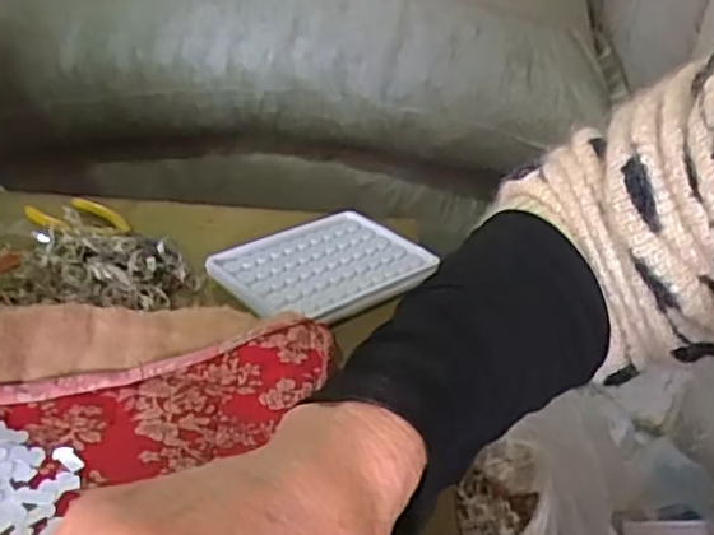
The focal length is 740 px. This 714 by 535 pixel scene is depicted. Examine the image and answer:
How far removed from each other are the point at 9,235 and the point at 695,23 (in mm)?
1102

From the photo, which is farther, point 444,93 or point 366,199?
point 366,199

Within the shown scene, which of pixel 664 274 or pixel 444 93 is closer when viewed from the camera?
pixel 664 274

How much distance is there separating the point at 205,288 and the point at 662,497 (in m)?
1.050

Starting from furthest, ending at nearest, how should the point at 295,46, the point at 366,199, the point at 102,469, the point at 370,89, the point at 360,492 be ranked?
the point at 366,199 → the point at 370,89 → the point at 295,46 → the point at 102,469 → the point at 360,492

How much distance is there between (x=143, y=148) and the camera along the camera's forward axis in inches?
46.26

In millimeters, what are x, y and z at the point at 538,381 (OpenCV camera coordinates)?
(74, 47, 304)

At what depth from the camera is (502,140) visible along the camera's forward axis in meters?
1.199

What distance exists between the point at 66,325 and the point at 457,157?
0.948 m

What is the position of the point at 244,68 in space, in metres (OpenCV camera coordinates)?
(-0.160, -0.283, 1.039)

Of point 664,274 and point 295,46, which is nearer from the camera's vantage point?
point 664,274

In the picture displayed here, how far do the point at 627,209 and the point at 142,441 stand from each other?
0.785ft

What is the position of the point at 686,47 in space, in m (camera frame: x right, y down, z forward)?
(0.520, -0.347, 1.188)

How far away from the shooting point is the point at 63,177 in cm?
120.7

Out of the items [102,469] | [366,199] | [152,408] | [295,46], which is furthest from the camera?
[366,199]

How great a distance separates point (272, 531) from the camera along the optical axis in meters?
0.183

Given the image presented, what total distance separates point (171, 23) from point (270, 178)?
399 mm

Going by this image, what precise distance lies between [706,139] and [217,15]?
0.811 metres

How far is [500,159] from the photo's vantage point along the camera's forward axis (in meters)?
1.246

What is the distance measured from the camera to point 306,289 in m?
0.457

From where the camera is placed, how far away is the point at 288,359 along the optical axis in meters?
0.390

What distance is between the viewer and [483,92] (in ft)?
4.010

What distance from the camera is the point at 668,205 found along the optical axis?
0.928 ft
